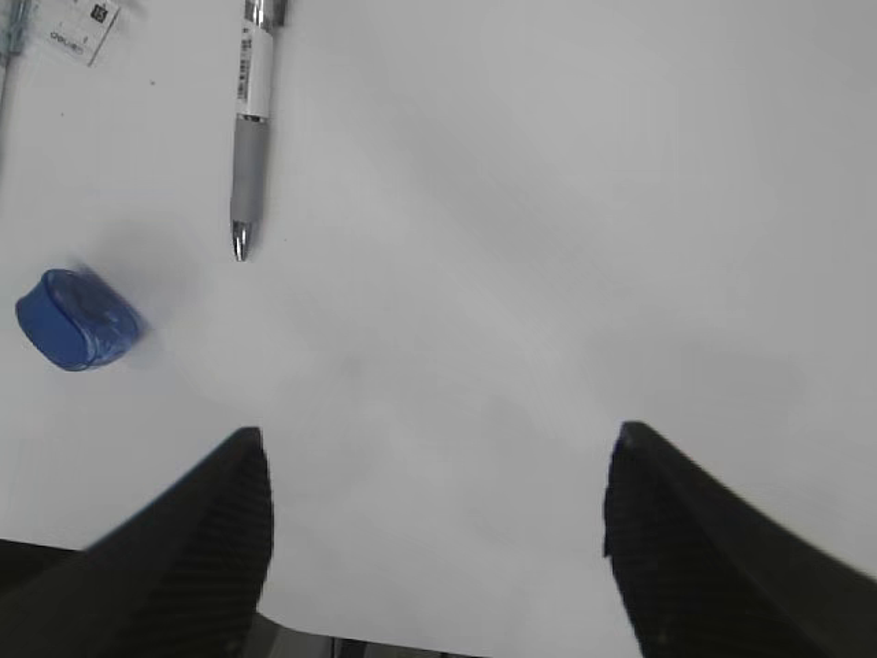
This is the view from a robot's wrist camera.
Input: Give the depth of the pen located at column 251, row 170 relative to the camera. Answer in mm. Return JSON.
Output: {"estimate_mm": 259}
Input: From the hand camera, give the pen located at column 251, row 170's vertical offset from the gripper centerline. Answer in mm. Return JSON. Count down as positive.
Output: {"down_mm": -13}
Input: How far must the arm move sideways so the gripper is aligned with the pen located at column 251, row 170 in mm? Return JSON. Use signs: + is left.
Output: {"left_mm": 67}
